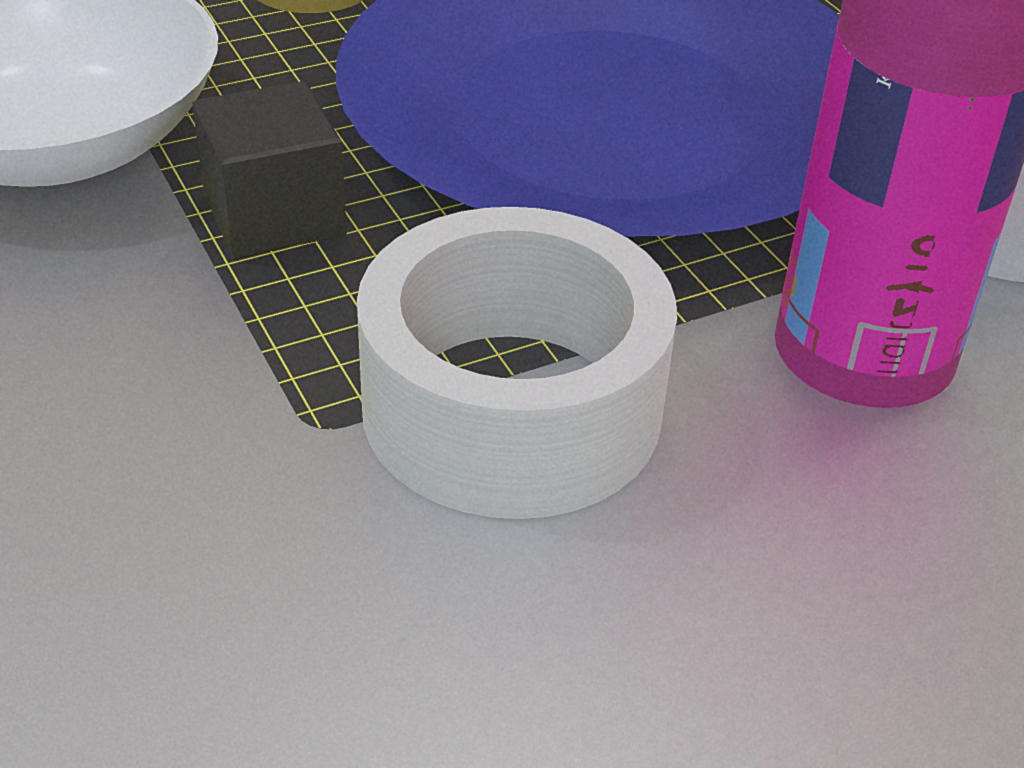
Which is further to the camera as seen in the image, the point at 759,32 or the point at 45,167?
the point at 759,32

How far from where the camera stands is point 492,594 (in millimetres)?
446

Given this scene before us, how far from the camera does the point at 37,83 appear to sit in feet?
2.109

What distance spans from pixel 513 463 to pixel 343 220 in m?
0.161

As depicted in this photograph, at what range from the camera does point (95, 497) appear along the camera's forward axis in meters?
0.470

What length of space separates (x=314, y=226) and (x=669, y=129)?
16.7 centimetres

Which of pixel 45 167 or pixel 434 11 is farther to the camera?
pixel 434 11

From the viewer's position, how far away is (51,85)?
0.642 meters

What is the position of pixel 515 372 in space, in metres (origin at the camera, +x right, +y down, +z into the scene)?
(0.001, -0.004, 0.521)

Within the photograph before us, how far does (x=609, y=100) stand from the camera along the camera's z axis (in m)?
0.650

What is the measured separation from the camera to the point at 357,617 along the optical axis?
43.8 centimetres

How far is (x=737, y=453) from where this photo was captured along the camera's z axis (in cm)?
49.5

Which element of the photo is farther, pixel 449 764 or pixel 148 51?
pixel 148 51

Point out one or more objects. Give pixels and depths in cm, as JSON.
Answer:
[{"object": "block", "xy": [271, 168], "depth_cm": 54.1}]

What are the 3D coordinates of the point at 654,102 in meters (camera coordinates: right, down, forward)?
(0.063, -0.125, 0.650)

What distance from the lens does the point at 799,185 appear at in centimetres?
58.4

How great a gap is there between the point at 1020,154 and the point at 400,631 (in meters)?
0.241

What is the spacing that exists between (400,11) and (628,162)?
139mm
